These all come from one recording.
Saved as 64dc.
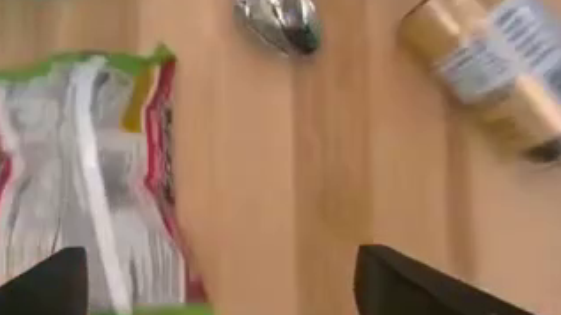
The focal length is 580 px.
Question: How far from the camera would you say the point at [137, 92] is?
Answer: Approximately 29.3cm.

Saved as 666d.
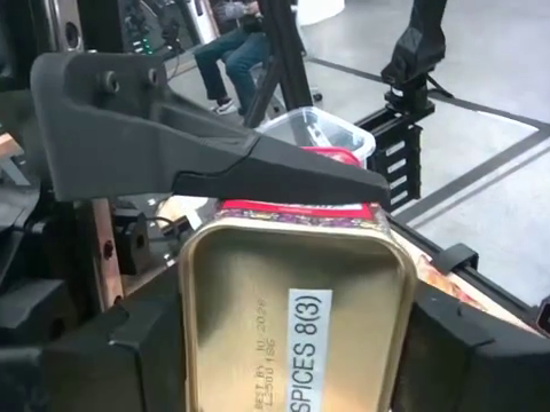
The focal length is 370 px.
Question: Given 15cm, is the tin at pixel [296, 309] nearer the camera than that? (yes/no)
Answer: yes

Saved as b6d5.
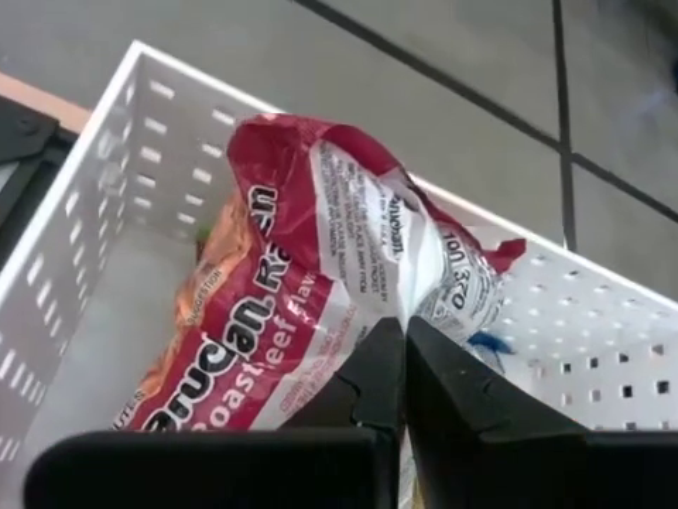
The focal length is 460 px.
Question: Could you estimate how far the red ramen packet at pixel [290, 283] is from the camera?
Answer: Approximately 11.4cm.

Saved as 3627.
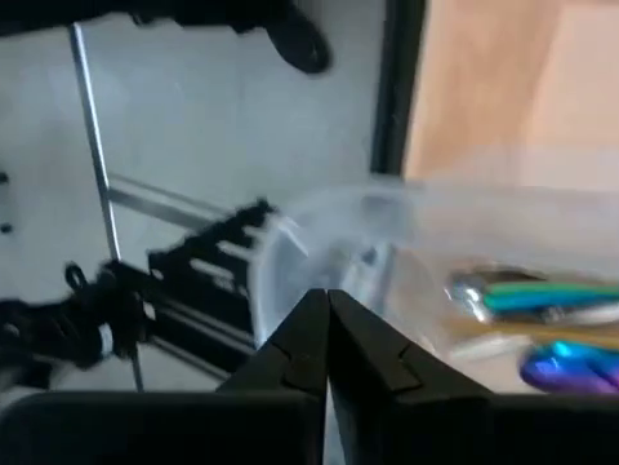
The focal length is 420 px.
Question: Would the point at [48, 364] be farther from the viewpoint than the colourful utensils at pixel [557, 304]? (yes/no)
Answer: yes

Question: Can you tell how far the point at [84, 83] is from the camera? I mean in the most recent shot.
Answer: Roughly 161.3cm from the viewpoint.

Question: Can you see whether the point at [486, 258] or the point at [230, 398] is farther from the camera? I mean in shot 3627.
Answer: I'd go with the point at [486, 258].

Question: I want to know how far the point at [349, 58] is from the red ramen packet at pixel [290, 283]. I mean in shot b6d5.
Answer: My estimate is 174.4cm.

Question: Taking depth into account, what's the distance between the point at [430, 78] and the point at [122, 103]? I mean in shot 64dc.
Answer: My estimate is 18.3cm.

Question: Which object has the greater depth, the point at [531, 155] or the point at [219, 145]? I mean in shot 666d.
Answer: That would be the point at [531, 155].

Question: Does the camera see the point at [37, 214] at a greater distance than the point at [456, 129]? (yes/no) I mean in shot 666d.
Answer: no

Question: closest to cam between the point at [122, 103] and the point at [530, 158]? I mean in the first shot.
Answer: The point at [122, 103] is closer to the camera.

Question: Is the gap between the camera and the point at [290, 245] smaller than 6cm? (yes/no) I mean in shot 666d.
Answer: no

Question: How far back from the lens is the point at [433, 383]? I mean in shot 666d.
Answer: I'd say 7.1cm.

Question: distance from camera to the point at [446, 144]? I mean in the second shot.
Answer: About 223.6cm from the camera.

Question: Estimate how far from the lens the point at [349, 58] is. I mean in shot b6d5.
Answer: Roughly 169.7cm from the viewpoint.

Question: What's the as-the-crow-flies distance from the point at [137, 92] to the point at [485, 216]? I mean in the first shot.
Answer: My estimate is 21.3cm.

